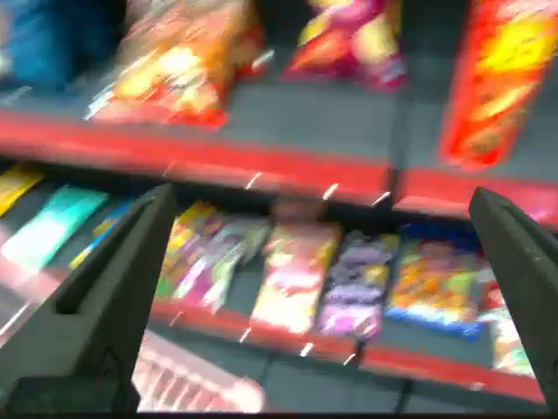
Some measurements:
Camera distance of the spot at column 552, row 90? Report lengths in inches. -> 18.6in
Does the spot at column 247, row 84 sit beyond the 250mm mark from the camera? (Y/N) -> Y
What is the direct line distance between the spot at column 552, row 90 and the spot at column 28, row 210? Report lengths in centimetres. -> 109.8cm
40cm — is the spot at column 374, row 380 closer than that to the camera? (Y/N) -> N
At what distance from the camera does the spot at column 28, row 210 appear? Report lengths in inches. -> 37.9in
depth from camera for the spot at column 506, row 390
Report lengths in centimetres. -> 63.8cm
